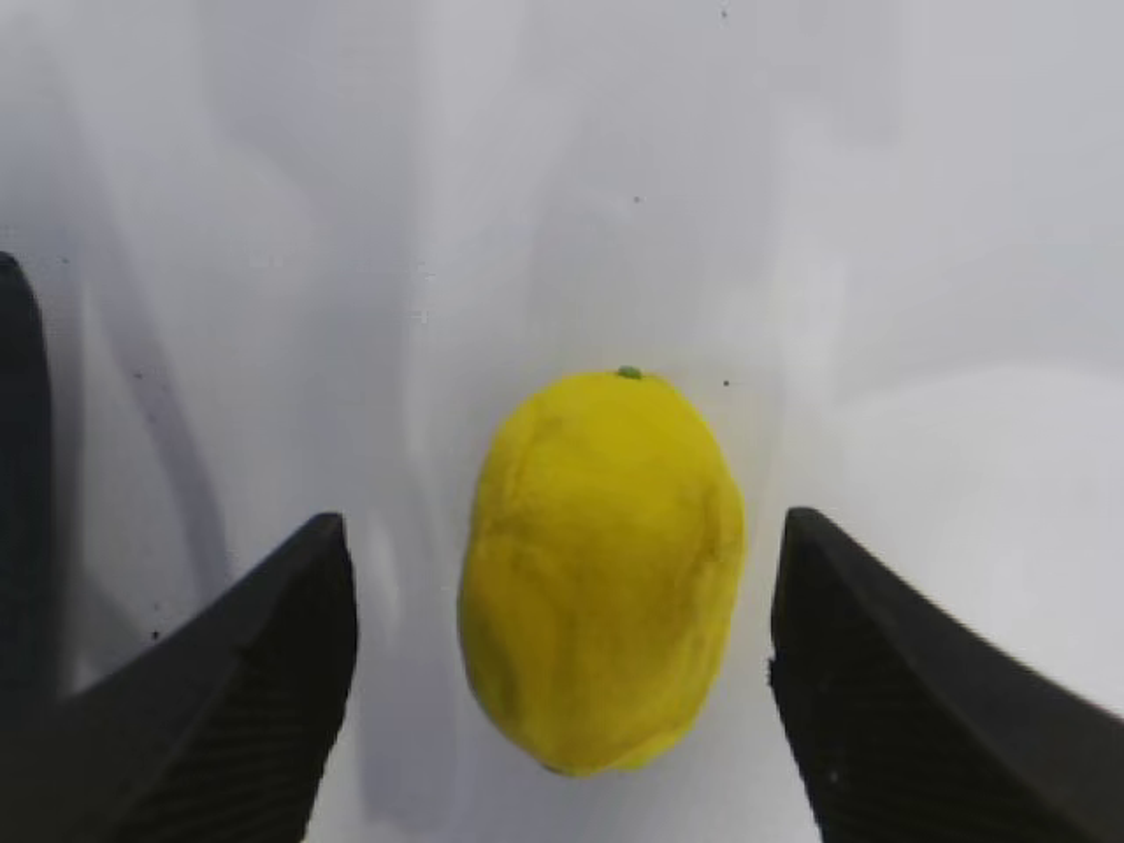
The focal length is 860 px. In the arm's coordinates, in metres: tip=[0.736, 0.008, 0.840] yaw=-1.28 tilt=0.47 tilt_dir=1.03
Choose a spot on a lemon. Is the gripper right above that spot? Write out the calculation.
Lemon: at (599, 566)
Going straight down, the gripper lands at: (574, 553)
Error right in the image ≈ 0.004 m
Error up in the image ≈ -0.001 m
Image right, in the arm's axes = (cos(yaw), sin(yaw)) = (cos(-1.28), sin(-1.28)) = (0.287, -0.958)
Image up, in the arm's axes = (-sin(yaw), cos(yaw)) = (0.958, 0.287)
Move = error right × image right + error up × image up = 0.004 × (0.287, -0.958) + (-0.001) × (0.958, 0.287) = (0.000, -0.004) m
Target = tip + move = (0.736, 0.008) + (0.000, -0.004) = (0.736, 0.004) m
Distance to move = √(0.000² + (-0.004)²) = 0.004 m
Lined up (within 0.02 m)? 0.004 < 0.02, so yes
